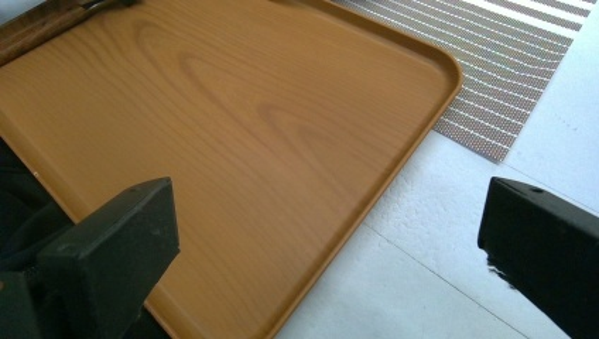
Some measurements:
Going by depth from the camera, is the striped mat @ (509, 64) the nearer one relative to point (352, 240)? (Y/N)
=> N
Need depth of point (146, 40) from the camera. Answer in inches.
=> around 11.2 inches
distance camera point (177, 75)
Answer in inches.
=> around 10.2 inches
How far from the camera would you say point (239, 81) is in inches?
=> around 9.9 inches
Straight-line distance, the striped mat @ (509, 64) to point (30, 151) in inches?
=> around 14.9 inches
